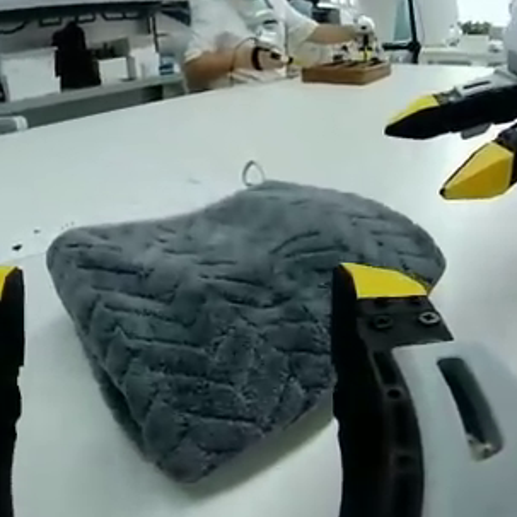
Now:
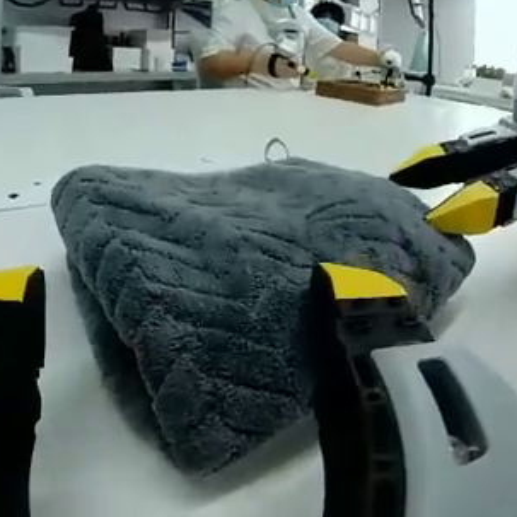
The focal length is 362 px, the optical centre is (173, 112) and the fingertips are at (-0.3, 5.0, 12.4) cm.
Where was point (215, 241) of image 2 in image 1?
[185, 293]
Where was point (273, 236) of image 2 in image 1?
[237, 280]
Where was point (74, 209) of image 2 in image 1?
[65, 273]
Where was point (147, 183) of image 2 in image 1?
[126, 239]
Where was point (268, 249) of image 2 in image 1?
[231, 295]
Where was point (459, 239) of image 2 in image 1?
[428, 244]
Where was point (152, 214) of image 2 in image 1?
[131, 272]
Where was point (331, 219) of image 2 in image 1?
[292, 255]
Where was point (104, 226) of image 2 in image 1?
[91, 289]
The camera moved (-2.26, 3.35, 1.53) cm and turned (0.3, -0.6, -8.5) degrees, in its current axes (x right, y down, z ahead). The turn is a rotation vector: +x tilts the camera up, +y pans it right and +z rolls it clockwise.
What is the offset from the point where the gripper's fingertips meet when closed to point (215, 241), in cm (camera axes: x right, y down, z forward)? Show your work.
In image 1: (185, 293)
Lens distortion: too large to triangulate
Estimated depth ≈ 13.7 cm
Right of the camera ≈ 1.6 cm
Down from the camera ≈ 5.2 cm
From the fingertips = (right, down, depth) - fingertips = (1.6, 5.2, 13.7) - (-0.3, 5.0, 12.4) = (1.9, 0.2, 1.3) cm
Would closing now pinch that exact spot? maybe
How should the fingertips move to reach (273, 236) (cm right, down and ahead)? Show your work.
In image 1: (237, 280)
Lens distortion: large, but it mostly cancels out here
Without the rotation = (237, 280) rotated by (-0.3, 0.6, 8.5) degrees = (215, 291)
Parallax in x = 215 - 273 = -58 px
Pixels from centre = 215 - 173 = 42 px
Depth = (focal length * move right - pixels from centre * move ahead) / parallax = (362 * (-2.26) - 42 * 1.53) / (-58) = (-818.12 - 64.26) / (-58) = -882.38 / (-58) = 15.2 cm
Right of the camera ≈ 4.5 cm
Down from the camera ≈ 5.6 cm
From the fingertips = (right, down, depth) - fingertips = (4.5, 5.6, 15.2) - (-0.3, 5.0, 12.4) = (4.8, 0.6, 2.8) cm
Would closing now pinch that exact spot? no
